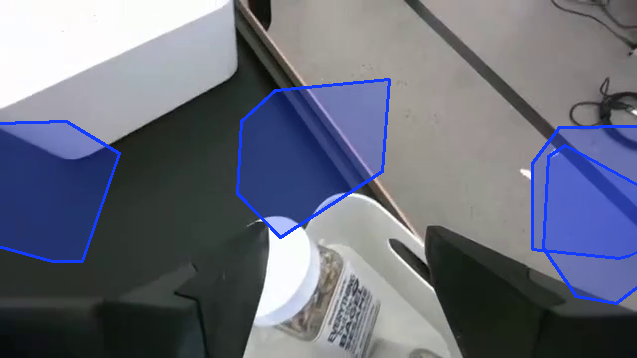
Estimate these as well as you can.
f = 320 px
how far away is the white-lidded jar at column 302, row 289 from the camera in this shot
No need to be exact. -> approximately 5 inches
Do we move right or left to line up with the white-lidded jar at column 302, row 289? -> left
